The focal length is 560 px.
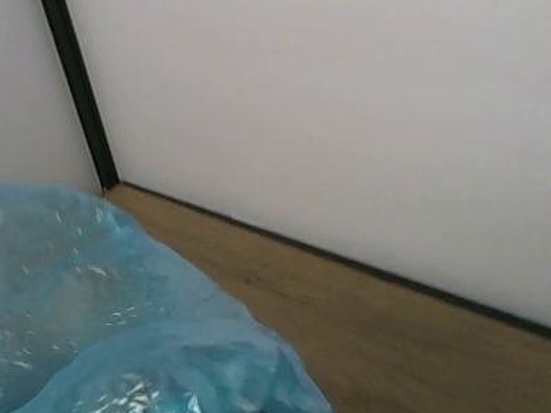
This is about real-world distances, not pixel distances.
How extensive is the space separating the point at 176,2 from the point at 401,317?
0.508 metres

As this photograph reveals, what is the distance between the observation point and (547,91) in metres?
0.558

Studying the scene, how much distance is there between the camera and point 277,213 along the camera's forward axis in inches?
34.11

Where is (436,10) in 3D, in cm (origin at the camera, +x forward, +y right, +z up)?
(57.5, 15.6, 19.2)

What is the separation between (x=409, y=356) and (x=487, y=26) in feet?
1.175

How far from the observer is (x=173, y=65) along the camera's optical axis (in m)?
0.823

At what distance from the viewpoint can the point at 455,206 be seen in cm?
68.1

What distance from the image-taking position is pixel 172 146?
927mm

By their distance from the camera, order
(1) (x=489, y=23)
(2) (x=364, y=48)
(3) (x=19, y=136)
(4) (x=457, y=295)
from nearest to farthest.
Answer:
(1) (x=489, y=23) → (2) (x=364, y=48) → (4) (x=457, y=295) → (3) (x=19, y=136)

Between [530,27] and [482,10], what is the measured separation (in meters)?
0.046

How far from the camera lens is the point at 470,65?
1.919ft

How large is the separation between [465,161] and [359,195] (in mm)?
152

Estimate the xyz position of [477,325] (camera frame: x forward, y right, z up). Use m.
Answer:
(0.679, 0.238, -0.142)

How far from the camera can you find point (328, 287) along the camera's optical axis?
2.479ft

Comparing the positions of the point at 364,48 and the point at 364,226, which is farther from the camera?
the point at 364,226

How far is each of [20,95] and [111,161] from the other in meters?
0.220

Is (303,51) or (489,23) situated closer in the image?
(489,23)

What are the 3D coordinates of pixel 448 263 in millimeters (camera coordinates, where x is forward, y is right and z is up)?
(733, 218, -74)

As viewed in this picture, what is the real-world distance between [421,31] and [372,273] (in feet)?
1.068

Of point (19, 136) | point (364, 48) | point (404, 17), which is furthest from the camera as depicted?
point (19, 136)

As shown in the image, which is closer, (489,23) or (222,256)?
(489,23)

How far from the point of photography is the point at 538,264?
659 millimetres

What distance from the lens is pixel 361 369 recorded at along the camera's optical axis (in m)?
0.639
